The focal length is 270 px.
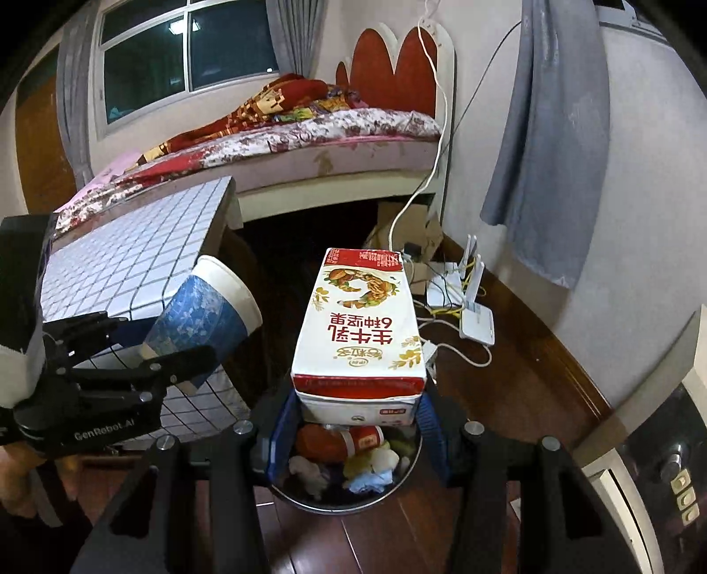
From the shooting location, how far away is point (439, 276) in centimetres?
90.5

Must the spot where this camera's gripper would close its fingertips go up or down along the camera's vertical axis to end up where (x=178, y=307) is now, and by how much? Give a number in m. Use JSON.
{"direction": "up", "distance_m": 0.035}

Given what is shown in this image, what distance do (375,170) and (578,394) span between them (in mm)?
927

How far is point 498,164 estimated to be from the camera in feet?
1.620

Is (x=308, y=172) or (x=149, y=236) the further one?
(x=308, y=172)

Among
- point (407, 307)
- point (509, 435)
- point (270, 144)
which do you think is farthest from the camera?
point (270, 144)

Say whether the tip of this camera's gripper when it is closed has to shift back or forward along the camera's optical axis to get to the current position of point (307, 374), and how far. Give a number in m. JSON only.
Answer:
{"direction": "back", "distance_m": 0.034}

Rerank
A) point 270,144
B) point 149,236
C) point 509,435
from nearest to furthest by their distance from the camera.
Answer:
point 149,236
point 509,435
point 270,144

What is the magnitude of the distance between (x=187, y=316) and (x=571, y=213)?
0.565m

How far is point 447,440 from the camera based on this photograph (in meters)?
0.071

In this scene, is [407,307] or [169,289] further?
[169,289]

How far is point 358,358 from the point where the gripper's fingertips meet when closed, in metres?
0.033

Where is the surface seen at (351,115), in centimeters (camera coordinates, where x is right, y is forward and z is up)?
(-1.5, 72.7, 61.7)

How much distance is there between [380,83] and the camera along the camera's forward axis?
101.7cm

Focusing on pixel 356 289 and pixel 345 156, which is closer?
pixel 356 289

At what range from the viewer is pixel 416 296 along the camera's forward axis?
0.875 metres

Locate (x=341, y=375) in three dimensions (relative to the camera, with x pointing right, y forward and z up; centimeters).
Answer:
(-0.5, 9.4, -2.5)

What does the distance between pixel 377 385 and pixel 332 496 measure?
43.8cm

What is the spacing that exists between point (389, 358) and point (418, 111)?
1.106m

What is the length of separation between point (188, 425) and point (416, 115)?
3.420 ft

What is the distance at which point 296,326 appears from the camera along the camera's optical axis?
796 millimetres

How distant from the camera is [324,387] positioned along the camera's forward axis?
96 mm

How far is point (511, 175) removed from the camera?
0.487 metres

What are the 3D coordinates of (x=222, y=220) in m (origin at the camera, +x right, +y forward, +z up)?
(-0.227, 0.407, 0.144)

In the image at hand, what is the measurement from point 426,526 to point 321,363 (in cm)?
51.9

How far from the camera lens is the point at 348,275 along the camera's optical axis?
0.149 metres

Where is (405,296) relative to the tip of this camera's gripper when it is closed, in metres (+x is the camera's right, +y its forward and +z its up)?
(0.023, 0.004, 0.040)
